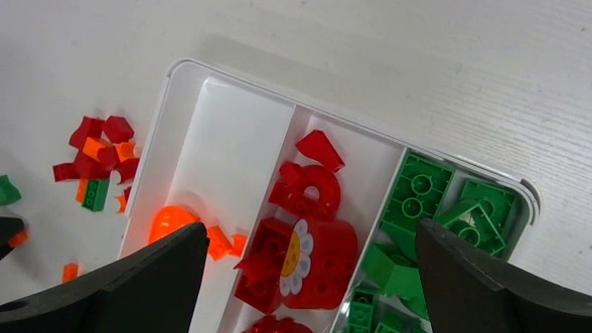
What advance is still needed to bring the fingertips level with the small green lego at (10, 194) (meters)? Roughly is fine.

0.16 meters

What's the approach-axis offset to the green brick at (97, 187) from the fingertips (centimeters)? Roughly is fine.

15 centimeters

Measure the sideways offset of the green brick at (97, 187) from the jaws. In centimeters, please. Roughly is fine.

left 20 centimeters

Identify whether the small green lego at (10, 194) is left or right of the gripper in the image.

left

